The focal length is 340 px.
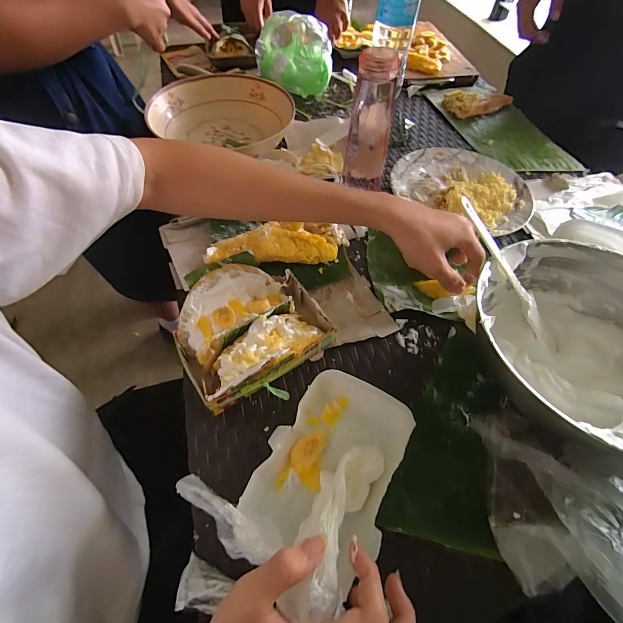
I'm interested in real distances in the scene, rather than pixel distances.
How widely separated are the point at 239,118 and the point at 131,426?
0.593 meters

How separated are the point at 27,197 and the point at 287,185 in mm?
210

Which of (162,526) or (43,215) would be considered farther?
(162,526)

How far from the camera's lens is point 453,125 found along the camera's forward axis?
0.708 m

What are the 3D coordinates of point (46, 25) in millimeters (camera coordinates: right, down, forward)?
(-326, -353, 416)

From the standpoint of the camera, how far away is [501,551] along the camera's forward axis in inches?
11.35

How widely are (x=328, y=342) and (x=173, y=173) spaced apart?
0.234 m

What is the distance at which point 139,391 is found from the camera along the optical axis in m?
0.592

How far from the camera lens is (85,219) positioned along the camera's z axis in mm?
286

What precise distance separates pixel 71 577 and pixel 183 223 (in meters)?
0.422

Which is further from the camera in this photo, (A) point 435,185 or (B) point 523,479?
(A) point 435,185

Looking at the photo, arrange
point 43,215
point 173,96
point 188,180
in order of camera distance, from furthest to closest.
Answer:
point 173,96 > point 188,180 > point 43,215

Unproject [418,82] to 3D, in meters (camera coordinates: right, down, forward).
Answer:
(0.244, -0.521, 0.771)

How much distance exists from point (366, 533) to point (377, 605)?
0.212ft

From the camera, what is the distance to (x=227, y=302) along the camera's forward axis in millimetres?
381

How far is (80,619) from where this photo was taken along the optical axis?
1.034ft

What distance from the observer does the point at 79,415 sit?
15.22 inches

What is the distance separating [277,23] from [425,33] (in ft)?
1.451

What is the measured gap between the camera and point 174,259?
1.532 feet

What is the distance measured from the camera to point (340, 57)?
844mm

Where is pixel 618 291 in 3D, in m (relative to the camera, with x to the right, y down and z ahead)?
(0.357, -0.023, 0.393)

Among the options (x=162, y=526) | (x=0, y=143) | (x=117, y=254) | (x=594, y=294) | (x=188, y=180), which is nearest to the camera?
(x=0, y=143)
